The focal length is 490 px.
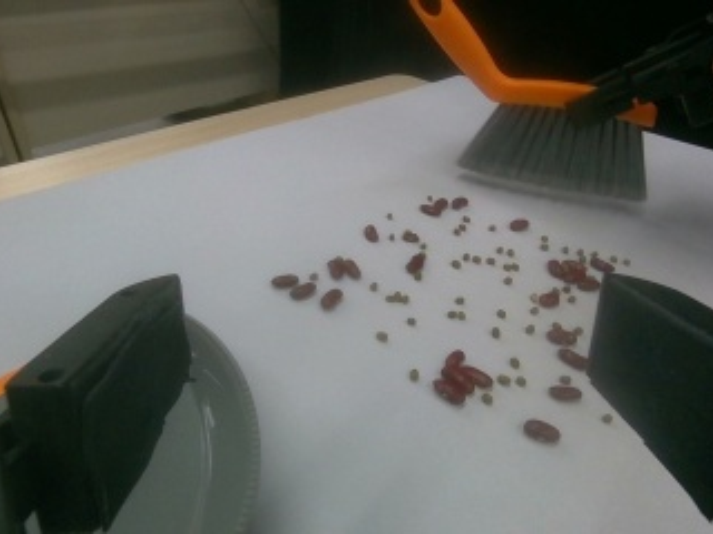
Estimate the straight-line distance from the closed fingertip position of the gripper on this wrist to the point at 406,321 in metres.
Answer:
0.154

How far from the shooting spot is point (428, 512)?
7.17 inches

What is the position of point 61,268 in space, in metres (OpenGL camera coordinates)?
(-0.171, -0.001, -0.274)

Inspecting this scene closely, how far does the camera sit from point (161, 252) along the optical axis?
0.964 feet

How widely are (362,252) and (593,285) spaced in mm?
144

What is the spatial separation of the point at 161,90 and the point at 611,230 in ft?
4.838

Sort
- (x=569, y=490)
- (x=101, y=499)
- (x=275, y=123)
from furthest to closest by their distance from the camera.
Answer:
(x=275, y=123), (x=569, y=490), (x=101, y=499)

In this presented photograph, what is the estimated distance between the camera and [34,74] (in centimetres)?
122.8

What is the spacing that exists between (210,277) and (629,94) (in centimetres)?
29.7

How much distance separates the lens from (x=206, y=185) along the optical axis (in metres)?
0.364

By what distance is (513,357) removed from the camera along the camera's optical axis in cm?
24.9

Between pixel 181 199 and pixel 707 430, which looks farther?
pixel 181 199

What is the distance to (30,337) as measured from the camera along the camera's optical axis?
0.758 feet

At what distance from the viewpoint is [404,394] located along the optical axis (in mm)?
225

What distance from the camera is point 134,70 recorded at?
1403 millimetres

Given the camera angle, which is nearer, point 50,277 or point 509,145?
point 50,277

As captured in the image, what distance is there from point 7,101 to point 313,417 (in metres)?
1.415

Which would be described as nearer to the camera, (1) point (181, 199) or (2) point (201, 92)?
(1) point (181, 199)

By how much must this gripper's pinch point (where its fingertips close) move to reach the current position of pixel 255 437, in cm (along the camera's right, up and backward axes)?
(-4.1, -5.1, -5.0)

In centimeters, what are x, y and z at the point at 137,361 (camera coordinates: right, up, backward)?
(-3.3, -1.4, -7.1)

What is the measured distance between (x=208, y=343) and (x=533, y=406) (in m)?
0.150

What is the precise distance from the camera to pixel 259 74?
1692 mm

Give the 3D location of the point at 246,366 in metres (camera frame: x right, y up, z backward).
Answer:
(-0.053, -0.047, -0.230)

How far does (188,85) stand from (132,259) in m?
1.441

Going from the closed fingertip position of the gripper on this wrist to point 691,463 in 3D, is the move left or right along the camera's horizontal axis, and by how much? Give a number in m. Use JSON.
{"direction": "right", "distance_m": 0.043}

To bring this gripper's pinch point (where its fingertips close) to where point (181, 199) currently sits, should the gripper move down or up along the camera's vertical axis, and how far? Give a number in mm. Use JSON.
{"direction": "up", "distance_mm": 57}

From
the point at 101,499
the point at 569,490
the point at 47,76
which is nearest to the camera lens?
the point at 101,499
